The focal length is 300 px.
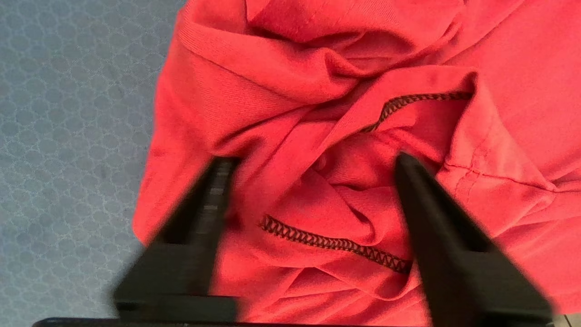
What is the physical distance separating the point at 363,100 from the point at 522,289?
7.9cm

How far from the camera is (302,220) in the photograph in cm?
12.1

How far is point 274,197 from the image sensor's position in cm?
11.6

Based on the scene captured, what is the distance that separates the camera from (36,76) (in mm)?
129

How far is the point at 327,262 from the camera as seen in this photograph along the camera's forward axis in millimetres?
135

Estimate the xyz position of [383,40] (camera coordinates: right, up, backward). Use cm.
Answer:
(3.7, 5.1, -11.8)

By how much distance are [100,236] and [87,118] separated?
57 millimetres

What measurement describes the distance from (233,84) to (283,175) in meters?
0.039

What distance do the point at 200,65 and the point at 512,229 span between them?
171 mm

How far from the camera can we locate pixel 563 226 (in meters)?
0.164

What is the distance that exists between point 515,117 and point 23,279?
0.260m

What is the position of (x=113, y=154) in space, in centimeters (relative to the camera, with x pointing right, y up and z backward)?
(-8.2, 0.6, -13.7)

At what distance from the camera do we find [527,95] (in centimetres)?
14.6

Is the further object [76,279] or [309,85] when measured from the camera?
[76,279]

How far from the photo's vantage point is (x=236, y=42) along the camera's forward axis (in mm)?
101

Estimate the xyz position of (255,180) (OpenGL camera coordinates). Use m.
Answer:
(-0.014, -0.005, -0.116)

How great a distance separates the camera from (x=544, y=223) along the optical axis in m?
0.158

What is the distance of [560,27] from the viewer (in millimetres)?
141
